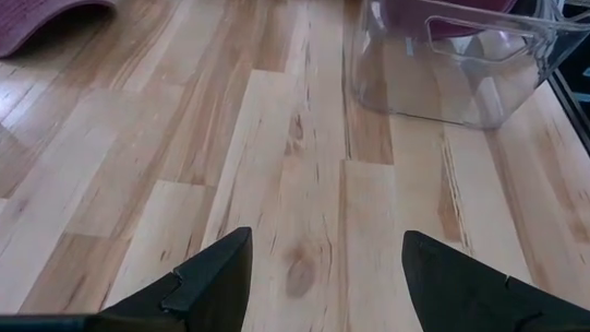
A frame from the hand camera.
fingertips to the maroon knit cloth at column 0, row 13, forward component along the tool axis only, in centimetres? Still 23.2 cm.
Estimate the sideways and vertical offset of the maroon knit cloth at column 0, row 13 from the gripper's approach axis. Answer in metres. Go 0.270 m to the left and 0.092 m up.
